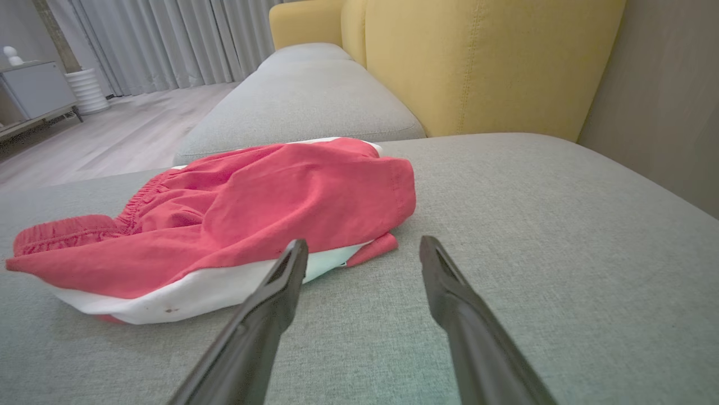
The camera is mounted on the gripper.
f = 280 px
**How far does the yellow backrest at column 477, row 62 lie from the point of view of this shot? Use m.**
0.478 m

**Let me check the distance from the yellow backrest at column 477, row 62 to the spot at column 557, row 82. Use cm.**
16.1 cm

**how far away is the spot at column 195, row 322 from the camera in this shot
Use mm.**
173 mm

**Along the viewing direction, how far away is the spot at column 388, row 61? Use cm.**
93.9 cm

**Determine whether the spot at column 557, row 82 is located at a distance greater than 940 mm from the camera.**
no

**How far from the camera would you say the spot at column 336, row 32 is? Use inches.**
91.7 in

